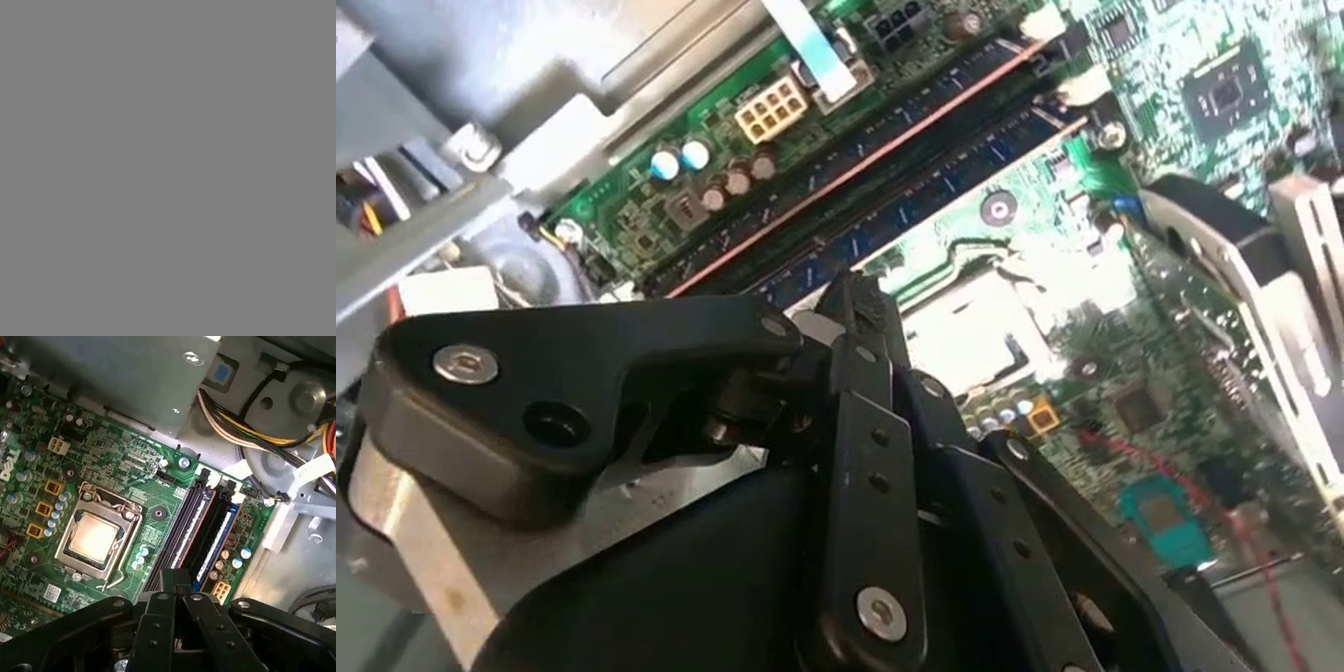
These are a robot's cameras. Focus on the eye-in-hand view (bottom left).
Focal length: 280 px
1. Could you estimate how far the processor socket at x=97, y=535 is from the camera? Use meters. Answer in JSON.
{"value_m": 0.209}
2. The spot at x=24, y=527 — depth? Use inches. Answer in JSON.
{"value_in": 8.3}
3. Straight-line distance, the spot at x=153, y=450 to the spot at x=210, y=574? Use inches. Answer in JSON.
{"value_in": 4.1}
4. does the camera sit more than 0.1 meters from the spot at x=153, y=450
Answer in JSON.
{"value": true}
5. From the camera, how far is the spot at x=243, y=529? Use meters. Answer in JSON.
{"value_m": 0.220}
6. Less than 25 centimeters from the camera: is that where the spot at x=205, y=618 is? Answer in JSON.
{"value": true}
